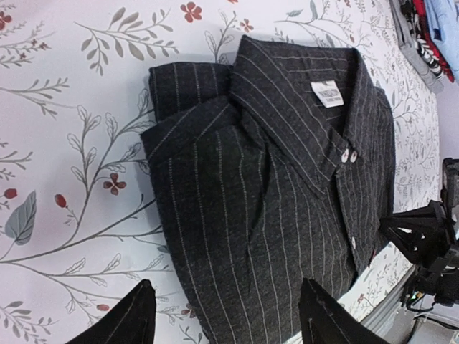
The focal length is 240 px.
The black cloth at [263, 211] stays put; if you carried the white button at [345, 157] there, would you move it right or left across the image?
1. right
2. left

2

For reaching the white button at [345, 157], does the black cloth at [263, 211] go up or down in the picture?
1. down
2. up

2

